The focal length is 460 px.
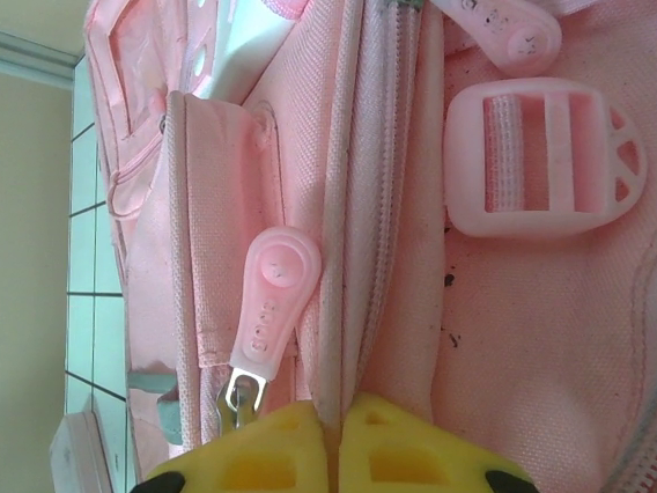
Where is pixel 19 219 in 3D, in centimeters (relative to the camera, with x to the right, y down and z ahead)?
(-41.9, -3.7, 60.9)

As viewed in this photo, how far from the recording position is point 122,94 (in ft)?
1.01

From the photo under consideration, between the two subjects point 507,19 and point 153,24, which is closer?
point 507,19

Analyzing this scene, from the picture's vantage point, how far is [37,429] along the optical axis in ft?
1.96

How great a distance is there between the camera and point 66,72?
65.4cm

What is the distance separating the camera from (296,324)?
0.303ft

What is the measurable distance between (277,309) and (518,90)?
0.214ft

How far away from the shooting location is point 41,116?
63.8cm

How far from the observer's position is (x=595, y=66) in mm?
98

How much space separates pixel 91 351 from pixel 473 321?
1.670 ft

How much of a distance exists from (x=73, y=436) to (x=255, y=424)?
0.48 meters

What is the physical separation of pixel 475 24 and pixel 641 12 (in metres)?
0.03

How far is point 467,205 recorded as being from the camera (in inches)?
3.80

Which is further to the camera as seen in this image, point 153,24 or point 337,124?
point 153,24

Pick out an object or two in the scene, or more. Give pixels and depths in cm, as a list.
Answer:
- pink strap buckle [541,157]: 9.4 cm
- backpack [351,260]: 8.9 cm

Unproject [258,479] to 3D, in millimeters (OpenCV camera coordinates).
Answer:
(-11, 36, 70)

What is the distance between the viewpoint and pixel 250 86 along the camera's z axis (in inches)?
5.01

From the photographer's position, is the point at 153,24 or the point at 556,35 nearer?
the point at 556,35
